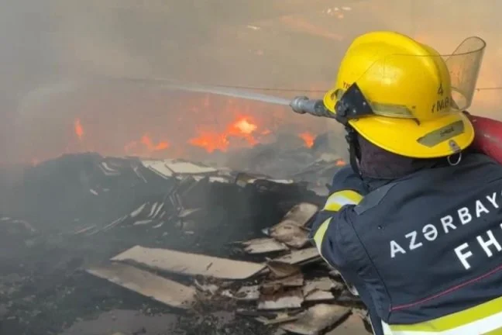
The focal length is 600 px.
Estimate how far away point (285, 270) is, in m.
2.736
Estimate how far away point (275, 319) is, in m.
2.387
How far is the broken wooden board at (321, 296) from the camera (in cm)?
253.5
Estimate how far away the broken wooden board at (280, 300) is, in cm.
249.4
